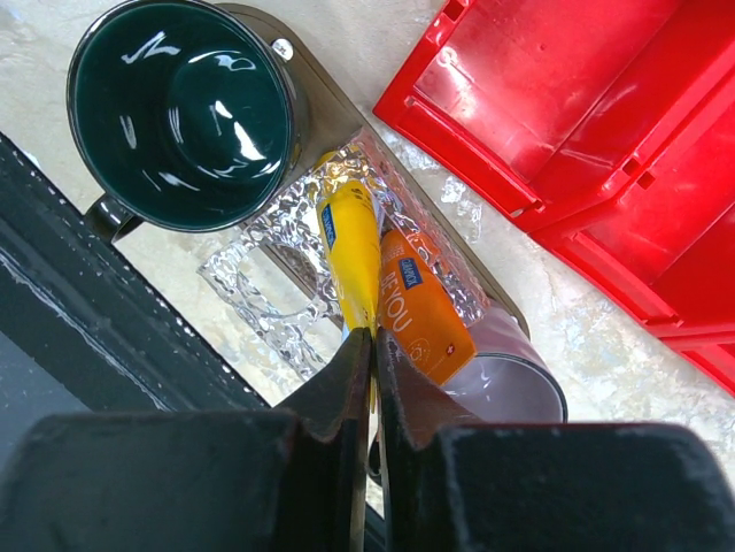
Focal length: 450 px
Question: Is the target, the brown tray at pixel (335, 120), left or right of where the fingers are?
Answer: Left, no doubt.

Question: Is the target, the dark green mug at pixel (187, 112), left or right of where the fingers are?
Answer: Left, no doubt.

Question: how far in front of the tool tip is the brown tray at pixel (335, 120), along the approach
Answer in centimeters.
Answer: Looks like 15.4 centimeters.

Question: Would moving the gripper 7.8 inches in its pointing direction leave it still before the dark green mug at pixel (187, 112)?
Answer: no

